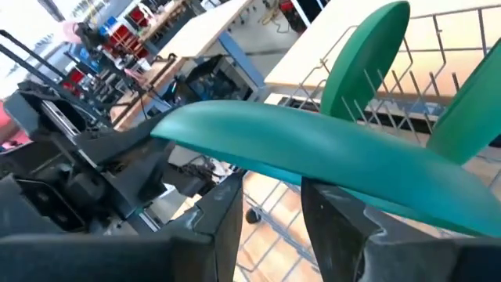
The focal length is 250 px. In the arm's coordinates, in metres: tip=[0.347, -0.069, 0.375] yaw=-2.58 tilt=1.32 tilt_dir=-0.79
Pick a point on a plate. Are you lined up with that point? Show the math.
Plate: at (313, 153)
Going straight down, the gripper lands at: (273, 181)
Offset right in the image: about 0.022 m
Offset up in the image: about -0.001 m
Image right, in the arm's axes = (cos(yaw), sin(yaw)) = (cos(-2.58), sin(-2.58)) = (-0.846, -0.533)
Image up, in the arm's axes = (-sin(yaw), cos(yaw)) = (0.533, -0.846)
Move = offset right * image right + offset up * image up = 0.022 * (-0.846, -0.533) + (-0.001) * (0.533, -0.846) = (-0.019, -0.011) m
Target = tip + move = (0.347, -0.069) + (-0.019, -0.011) = (0.328, -0.080) m
Length of the move = sqrt((-0.019)^2 + (-0.011)^2) = 0.022 m
Lined up (within 0.02 m)? 0.022 >= 0.02, so no
